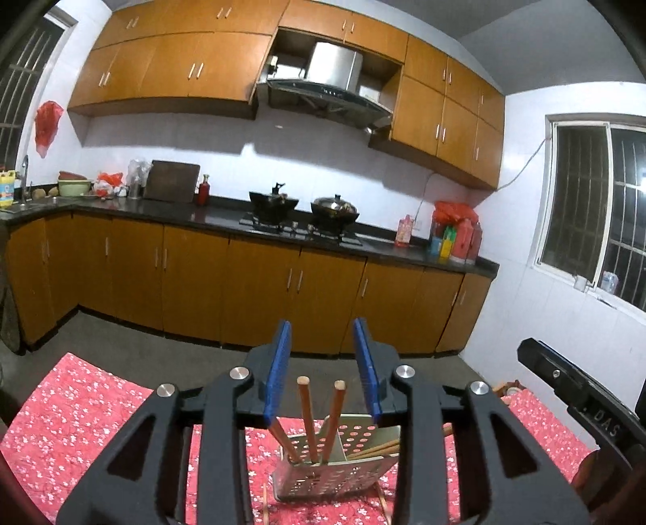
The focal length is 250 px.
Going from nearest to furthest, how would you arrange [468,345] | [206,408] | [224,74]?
[206,408] < [224,74] < [468,345]

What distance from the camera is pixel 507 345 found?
1411mm

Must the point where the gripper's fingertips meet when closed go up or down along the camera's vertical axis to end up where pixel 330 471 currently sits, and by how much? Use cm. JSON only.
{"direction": "down", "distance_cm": 17.6}

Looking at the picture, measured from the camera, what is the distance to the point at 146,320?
1233 mm

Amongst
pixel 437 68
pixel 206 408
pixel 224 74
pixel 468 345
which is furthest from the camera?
pixel 468 345

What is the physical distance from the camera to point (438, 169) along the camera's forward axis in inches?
71.11

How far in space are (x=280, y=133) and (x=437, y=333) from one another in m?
1.889

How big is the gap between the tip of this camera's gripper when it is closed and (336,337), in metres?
1.452

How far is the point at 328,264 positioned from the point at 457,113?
1.530m

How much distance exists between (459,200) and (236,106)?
204.1 cm

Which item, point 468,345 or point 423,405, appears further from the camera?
point 468,345

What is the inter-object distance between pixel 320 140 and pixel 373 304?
1223 millimetres

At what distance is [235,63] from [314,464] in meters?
1.761

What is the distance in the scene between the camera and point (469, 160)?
1.580 m

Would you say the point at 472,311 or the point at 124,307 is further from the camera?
the point at 472,311

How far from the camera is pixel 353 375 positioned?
4.739ft

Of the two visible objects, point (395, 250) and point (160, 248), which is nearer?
point (160, 248)

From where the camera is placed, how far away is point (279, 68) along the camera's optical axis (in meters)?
1.444

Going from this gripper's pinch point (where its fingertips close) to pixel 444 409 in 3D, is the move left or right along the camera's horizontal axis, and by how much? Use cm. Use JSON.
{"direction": "right", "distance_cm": 4.1}

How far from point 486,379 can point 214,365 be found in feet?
6.463

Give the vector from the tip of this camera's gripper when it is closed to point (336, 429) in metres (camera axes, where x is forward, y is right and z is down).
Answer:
(0.018, 0.010, 0.085)

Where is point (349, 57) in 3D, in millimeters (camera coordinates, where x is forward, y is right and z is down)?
(1263, 186, -1385)

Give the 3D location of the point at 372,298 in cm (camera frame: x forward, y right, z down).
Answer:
(148.0, 30.0, 21.7)

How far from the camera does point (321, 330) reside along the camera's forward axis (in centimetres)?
147.7

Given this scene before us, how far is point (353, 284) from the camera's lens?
1.426m

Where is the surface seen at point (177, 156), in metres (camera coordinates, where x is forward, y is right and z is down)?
(1.509, -1.075, -0.784)

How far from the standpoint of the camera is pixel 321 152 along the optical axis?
1726 millimetres
